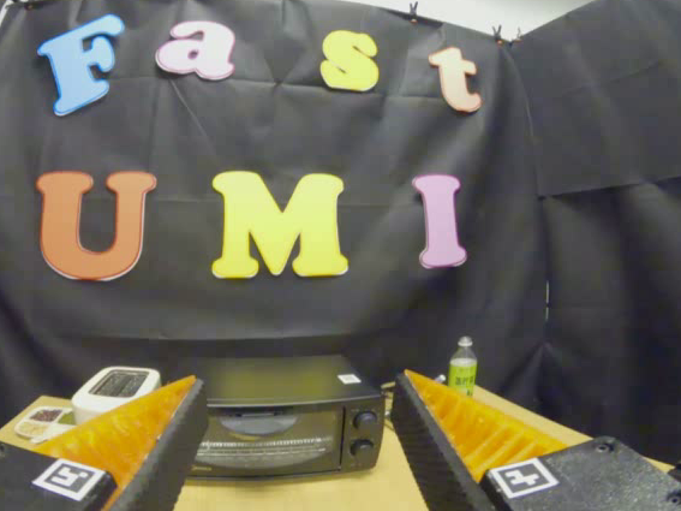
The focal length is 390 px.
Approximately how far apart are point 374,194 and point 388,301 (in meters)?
0.34

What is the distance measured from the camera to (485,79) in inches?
47.64

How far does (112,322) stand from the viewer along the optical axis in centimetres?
81.2

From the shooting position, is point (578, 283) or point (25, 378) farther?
point (578, 283)

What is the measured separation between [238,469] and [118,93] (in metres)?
1.05

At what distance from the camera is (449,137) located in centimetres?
115.4

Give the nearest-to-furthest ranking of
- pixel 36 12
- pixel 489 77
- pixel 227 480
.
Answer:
pixel 227 480
pixel 36 12
pixel 489 77

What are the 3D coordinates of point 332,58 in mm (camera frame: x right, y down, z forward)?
(-13, -694, 1048)

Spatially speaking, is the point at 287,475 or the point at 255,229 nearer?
the point at 287,475

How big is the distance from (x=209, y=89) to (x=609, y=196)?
48.98 inches

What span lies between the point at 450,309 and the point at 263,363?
2.045 feet

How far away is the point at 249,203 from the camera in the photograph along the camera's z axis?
959 millimetres

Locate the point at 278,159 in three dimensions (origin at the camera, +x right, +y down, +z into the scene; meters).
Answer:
(-0.164, -0.292, 0.990)

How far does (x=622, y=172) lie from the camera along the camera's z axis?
0.92 meters

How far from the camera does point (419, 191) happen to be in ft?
3.63

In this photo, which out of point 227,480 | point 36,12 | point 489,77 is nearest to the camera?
point 227,480

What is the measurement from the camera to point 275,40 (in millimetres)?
987

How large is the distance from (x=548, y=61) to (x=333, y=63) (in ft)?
2.72

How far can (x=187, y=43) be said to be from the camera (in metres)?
0.90

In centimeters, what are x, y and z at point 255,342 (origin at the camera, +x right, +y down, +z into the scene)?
(-20.9, 25.1, 93.0)

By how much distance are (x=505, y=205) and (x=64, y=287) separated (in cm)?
131.6

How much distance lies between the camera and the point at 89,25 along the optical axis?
30.33 inches
